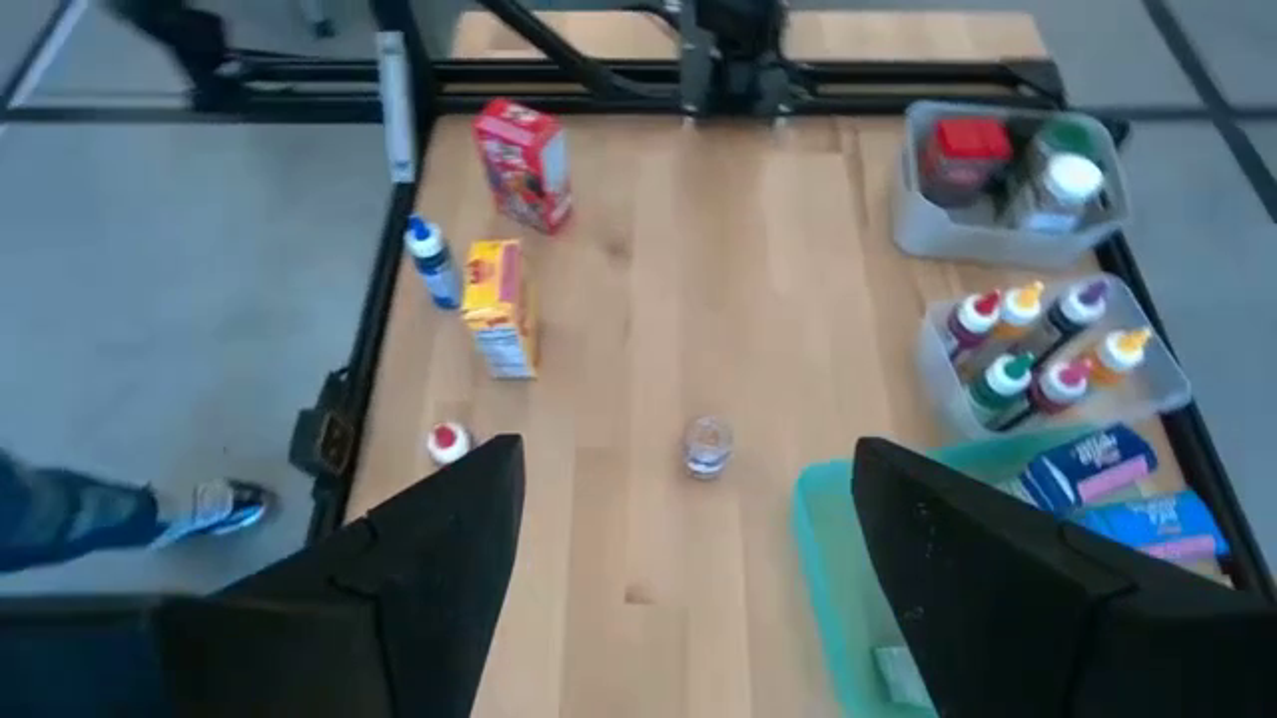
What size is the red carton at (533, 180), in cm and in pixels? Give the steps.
True span ≈ 13.3 cm
Opposite edges: (508, 101), (550, 232)
Apparent span = √((550 − 508)² + (232 − 101)²) = 138 px
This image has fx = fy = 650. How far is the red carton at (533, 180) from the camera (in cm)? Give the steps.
Distance from the camera = focal length × true span ÷ apparent span = 650 × 13.3 ÷ 138 = 62.6 cm
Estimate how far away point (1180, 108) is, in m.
1.922
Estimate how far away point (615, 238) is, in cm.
67.7
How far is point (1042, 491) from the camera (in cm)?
43.3
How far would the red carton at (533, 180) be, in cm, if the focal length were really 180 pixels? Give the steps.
Distance from the camera = focal length × true span ÷ apparent span = 180 × 13.3 ÷ 138 = 17.3 cm
